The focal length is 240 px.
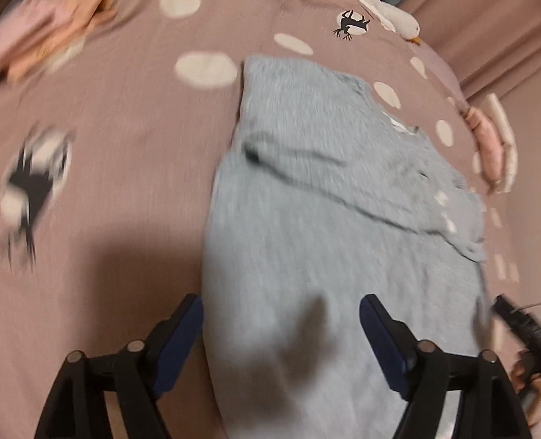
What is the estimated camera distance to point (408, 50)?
0.369 m

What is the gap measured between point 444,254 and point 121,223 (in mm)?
310

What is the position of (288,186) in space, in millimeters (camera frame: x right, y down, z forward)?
(12, -23, 165)

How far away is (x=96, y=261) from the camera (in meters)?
0.100

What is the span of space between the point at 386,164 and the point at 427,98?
318 mm

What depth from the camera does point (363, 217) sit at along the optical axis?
0.184m

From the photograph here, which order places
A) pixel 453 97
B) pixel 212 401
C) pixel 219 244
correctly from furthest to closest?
pixel 453 97 → pixel 219 244 → pixel 212 401

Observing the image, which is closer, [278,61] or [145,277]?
[145,277]

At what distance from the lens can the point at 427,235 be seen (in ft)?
0.732

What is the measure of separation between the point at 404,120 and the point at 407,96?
0.082m

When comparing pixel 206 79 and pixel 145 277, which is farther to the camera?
pixel 206 79

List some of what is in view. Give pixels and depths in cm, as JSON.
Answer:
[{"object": "grey sweatshirt", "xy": [322, 213], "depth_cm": 16.9}, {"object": "pink dotted blanket", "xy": [107, 155], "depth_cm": 12.2}]

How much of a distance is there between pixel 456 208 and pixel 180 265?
377 millimetres

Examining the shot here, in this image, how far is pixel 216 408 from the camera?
0.303 ft

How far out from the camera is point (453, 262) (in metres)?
0.232

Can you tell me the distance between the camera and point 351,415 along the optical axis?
0.106 metres

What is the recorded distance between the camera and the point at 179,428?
0.079 m

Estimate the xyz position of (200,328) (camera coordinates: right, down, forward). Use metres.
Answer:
(-0.033, 0.049, 0.097)
